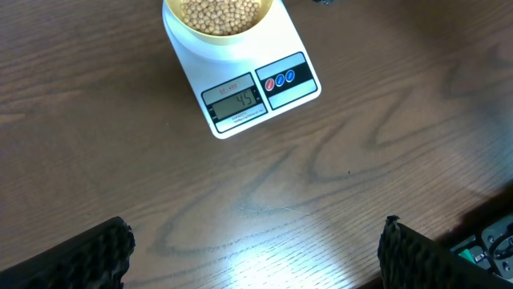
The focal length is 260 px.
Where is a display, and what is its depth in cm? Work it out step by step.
Pixel: (241, 100)
Edges: (214, 112), (253, 95)
Size in pixels = sqrt((253 - 214)**2 + (112 - 95)**2) = 43 px
True size ~ 5.3 cm
Distance from the camera = focal length * true size / size in pixels = 260 * 5.3 / 43 = 32.0 cm
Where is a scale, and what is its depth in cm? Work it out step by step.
Pixel: (252, 76)
Edges: (186, 74), (293, 25)
Size in pixels = sqrt((293 - 186)**2 + (74 - 25)**2) = 118 px
True size ~ 15.0 cm
Distance from the camera = focal length * true size / size in pixels = 260 * 15.0 / 118 = 33.1 cm
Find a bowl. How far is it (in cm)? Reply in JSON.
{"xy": [218, 40], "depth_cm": 27.1}
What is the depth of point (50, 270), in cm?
6.1
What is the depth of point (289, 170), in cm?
33.8
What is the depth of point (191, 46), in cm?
30.0
